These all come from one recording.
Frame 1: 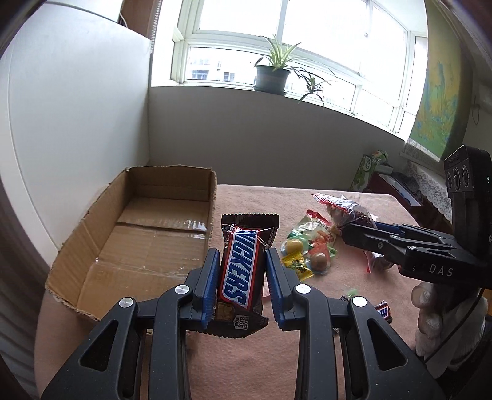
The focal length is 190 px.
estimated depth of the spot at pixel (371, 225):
0.161 m.
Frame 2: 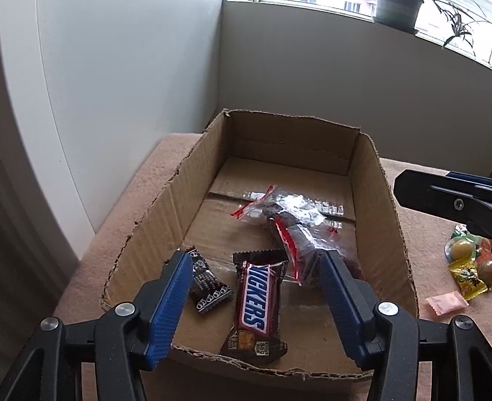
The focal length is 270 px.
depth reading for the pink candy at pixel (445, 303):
0.177 m.
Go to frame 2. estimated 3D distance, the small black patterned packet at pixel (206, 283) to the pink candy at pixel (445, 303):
0.201 m.
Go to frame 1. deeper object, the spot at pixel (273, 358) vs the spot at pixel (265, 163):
The spot at pixel (265, 163).
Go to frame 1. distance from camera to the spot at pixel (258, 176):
0.875 m.
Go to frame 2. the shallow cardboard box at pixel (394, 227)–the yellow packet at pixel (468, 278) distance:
0.124 m.
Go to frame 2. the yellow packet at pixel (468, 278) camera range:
0.190 m.
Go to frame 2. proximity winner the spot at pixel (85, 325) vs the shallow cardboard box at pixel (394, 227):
The spot at pixel (85, 325).
